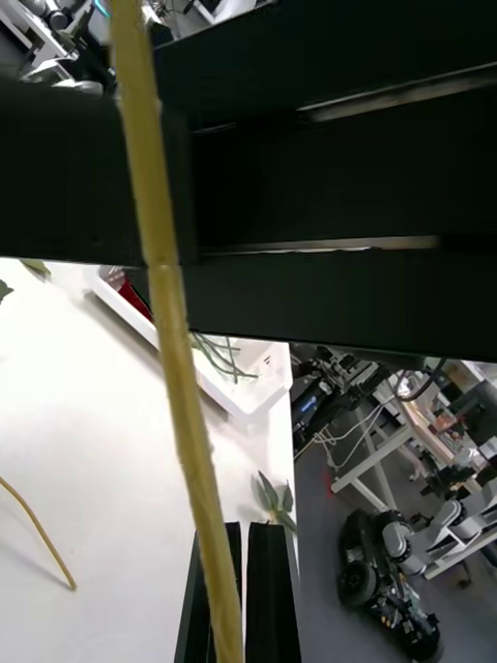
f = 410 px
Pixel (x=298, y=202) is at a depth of 7.8cm.
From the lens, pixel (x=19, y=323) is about 46.2cm away.
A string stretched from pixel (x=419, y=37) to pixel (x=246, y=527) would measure 53.7cm.
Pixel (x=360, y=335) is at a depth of 7.5cm.
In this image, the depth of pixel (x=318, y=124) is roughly 7.3cm.
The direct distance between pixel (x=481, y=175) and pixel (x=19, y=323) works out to 49.8cm.
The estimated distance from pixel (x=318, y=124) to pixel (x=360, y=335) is 3.9cm.
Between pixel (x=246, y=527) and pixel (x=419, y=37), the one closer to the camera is pixel (x=419, y=37).
